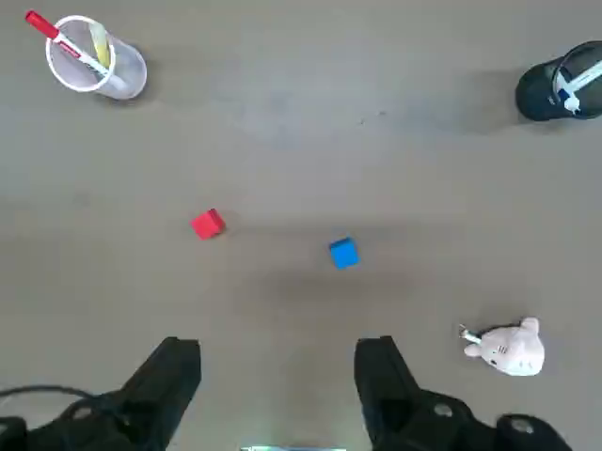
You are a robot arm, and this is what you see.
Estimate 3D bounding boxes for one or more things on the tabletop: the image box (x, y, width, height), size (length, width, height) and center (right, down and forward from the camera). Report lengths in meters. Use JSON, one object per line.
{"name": "white plush toy", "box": [460, 318, 85, 58], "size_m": [0.121, 0.069, 0.063], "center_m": [0.330, 0.196, 0.579]}
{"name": "blue cube", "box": [330, 238, 29, 32], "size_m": [0.041, 0.039, 0.034], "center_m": [0.068, 0.042, 0.576]}
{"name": "red cube", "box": [191, 209, 35, 31], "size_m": [0.043, 0.038, 0.033], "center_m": [-0.145, -0.002, 0.578]}

